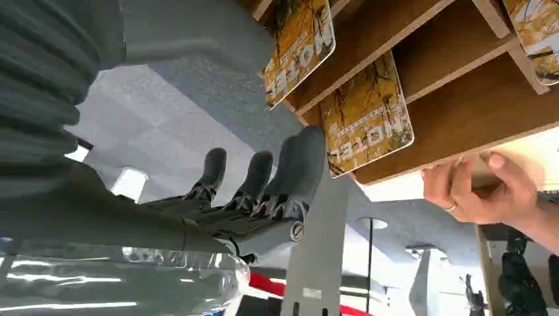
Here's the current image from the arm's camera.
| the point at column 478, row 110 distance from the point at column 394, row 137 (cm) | 4 |
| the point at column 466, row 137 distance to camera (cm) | 13 |
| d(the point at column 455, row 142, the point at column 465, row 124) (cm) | 1 |
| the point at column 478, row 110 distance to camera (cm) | 13 |
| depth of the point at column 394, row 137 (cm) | 14 |
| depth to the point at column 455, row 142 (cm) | 13 |
